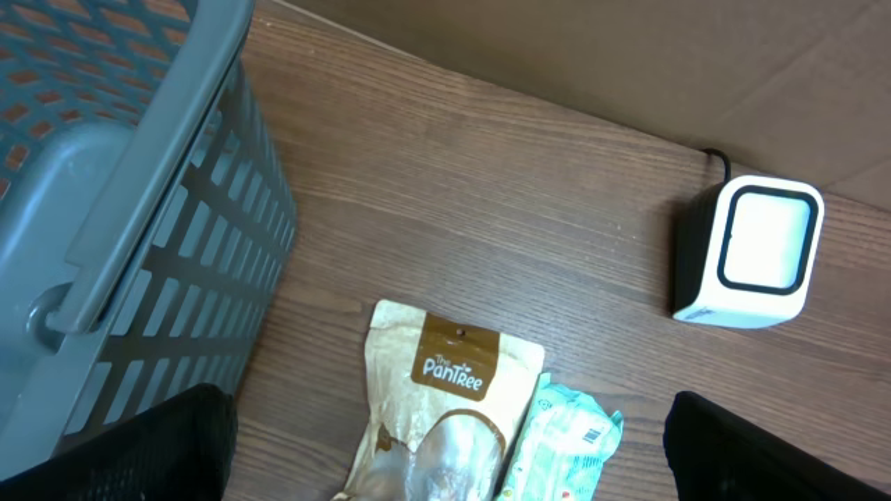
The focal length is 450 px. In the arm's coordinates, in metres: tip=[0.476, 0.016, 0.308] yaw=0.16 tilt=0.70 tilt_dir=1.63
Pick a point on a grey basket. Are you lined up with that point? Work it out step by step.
Grey basket: at (149, 210)
Where the gripper would land if lowered straight down: (414, 376)
Offset right in the image ~ -0.094 m
Offset up in the image ~ 0.058 m
Image right, in the arm's axes = (cos(yaw), sin(yaw)) = (cos(0.16), sin(0.16)) = (0.987, 0.159)
Image up, in the arm's axes = (-sin(yaw), cos(yaw)) = (-0.159, 0.987)
Move = offset right * image right + offset up * image up = -0.094 * (0.987, 0.159) + 0.058 * (-0.159, 0.987) = (-0.102, 0.042) m
Goal = tip + move = (0.476, 0.016) + (-0.102, 0.042) = (0.374, 0.058) m
Length of the move = sqrt((-0.102)**2 + 0.042**2) = 0.110 m
Lined up (within 0.02 m)? 0.110 >= 0.02, so no
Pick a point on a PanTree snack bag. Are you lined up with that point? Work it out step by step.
PanTree snack bag: at (453, 370)
Where the gripper would land if lowered straight down: (414, 376)
Offset right in the image ~ 0.031 m
Offset up in the image ~ 0.004 m
Image right, in the arm's axes = (cos(yaw), sin(yaw)) = (cos(0.16), sin(0.16)) = (0.987, 0.159)
Image up, in the arm's axes = (-sin(yaw), cos(yaw)) = (-0.159, 0.987)
Move = offset right * image right + offset up * image up = 0.031 * (0.987, 0.159) + 0.004 * (-0.159, 0.987) = (0.030, 0.009) m
Goal = tip + move = (0.476, 0.016) + (0.030, 0.009) = (0.506, 0.025) m
Length of the move = sqrt(0.030**2 + 0.009**2) = 0.031 m
Lined up (within 0.02 m)? 0.031 >= 0.02, so no
